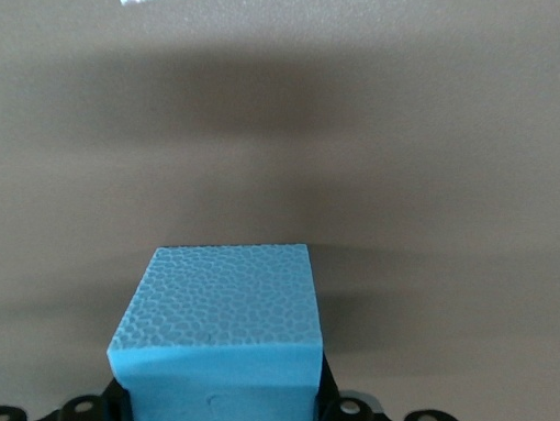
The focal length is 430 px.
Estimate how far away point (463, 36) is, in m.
0.133
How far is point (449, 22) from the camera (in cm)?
13.2
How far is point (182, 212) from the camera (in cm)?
16.1
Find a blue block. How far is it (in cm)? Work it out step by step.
Pixel: (216, 345)
Endpoints: (108, 354), (322, 354)
Size in pixels = 322 - 108 = 214 px
True size ≈ 6.0 cm
Depth = focal length · true size / size in pixels = 430 · 6.0 / 214 = 12.1 cm
